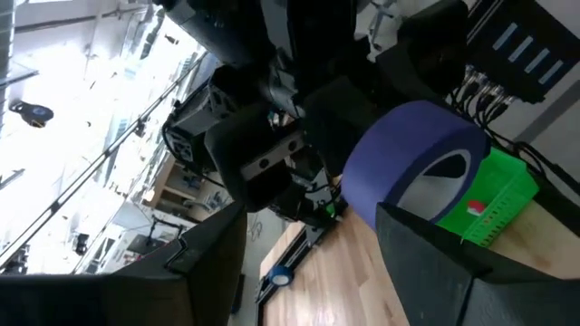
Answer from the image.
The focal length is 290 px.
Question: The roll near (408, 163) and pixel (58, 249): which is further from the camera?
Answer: pixel (58, 249)

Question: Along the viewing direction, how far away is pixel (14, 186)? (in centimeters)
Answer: approx. 327.4 cm

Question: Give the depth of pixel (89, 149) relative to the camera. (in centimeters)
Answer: approx. 430.9 cm

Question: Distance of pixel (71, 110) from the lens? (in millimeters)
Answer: approx. 3879 mm

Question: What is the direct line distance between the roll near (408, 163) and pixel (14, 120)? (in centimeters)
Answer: approx. 435.9 cm

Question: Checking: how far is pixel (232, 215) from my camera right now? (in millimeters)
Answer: approx. 89 mm

